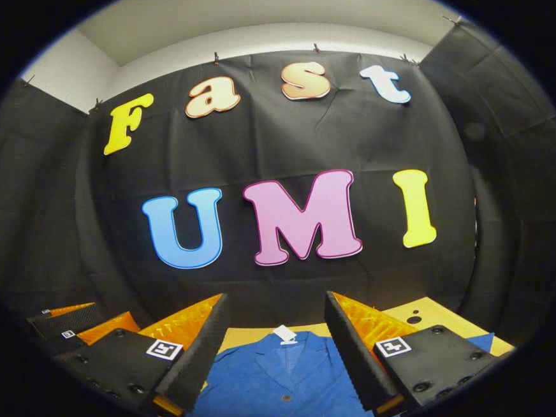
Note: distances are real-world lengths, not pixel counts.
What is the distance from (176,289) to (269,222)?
484mm

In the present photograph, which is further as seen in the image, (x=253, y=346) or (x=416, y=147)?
(x=416, y=147)

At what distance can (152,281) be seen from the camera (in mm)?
670

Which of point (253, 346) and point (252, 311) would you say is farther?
point (252, 311)

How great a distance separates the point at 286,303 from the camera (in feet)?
2.177

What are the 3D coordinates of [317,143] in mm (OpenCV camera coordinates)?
(139, -257, 665)

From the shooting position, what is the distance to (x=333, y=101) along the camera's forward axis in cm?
67.2

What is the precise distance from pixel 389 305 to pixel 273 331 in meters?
0.470

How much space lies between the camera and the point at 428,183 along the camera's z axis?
616mm

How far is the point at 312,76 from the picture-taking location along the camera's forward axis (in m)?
0.691

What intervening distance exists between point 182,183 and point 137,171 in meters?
0.233

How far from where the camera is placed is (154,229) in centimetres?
66.6

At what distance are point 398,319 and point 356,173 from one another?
631 mm

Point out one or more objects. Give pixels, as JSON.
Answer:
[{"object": "yellow table", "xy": [435, 313]}]

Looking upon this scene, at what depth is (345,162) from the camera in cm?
65.2

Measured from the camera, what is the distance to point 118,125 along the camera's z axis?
0.693m

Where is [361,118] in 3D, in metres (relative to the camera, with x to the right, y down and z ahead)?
(0.319, -0.388, 0.660)

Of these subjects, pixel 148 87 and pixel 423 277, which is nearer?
pixel 423 277
